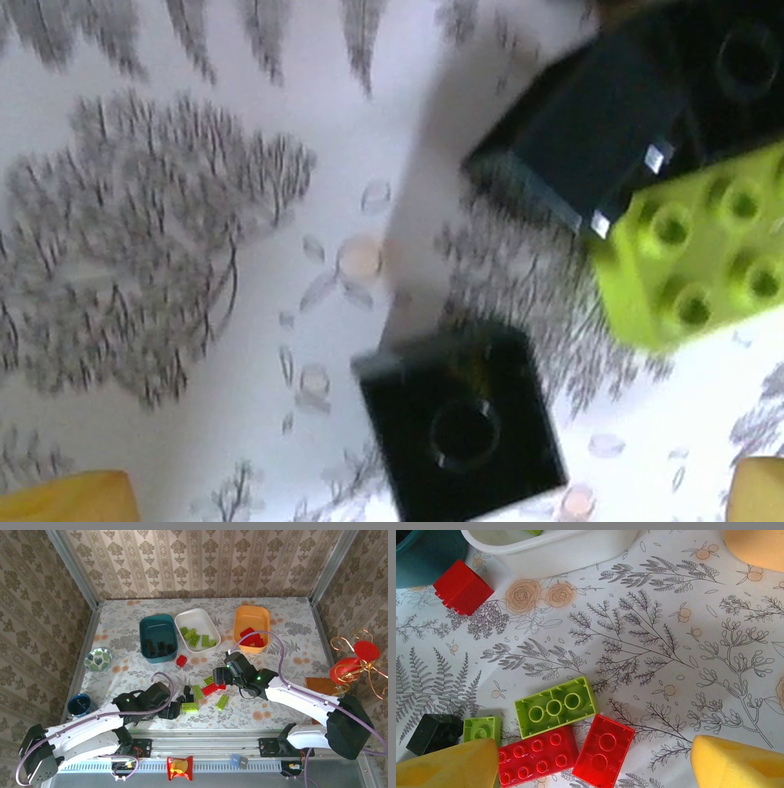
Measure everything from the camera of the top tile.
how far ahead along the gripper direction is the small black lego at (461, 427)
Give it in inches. roughly 1.2 in
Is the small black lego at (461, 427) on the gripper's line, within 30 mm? yes
